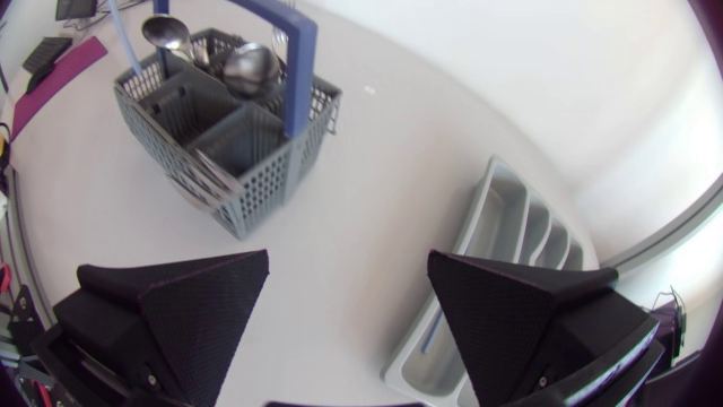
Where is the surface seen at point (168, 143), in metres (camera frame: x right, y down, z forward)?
(-0.140, -0.036, 0.159)

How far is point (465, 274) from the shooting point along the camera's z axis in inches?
2.81

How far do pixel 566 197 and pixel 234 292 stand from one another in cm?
74.4

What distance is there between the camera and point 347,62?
1.590 feet

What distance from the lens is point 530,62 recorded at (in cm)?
45.4

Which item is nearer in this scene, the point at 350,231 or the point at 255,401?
the point at 255,401

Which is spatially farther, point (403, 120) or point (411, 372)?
point (403, 120)

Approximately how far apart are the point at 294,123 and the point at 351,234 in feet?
0.516

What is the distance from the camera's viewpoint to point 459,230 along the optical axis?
340mm

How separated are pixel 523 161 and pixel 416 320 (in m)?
0.478

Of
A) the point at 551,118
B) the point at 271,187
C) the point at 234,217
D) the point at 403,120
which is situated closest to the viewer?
the point at 234,217

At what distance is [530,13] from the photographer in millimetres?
371

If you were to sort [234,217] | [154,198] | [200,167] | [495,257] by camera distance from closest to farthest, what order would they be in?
[200,167] → [234,217] → [154,198] → [495,257]

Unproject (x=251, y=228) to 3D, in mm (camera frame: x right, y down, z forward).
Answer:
(-104, 40, 252)

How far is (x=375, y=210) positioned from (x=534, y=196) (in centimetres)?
27.7

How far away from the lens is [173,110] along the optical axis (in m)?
0.225

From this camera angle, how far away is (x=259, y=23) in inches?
19.78

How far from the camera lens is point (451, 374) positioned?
0.211 m

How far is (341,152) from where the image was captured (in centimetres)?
35.3

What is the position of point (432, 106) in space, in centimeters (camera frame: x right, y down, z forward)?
(16.4, -16.9, 48.4)

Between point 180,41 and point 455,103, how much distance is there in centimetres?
53.5

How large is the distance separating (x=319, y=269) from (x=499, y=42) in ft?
2.053

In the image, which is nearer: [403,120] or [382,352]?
[382,352]
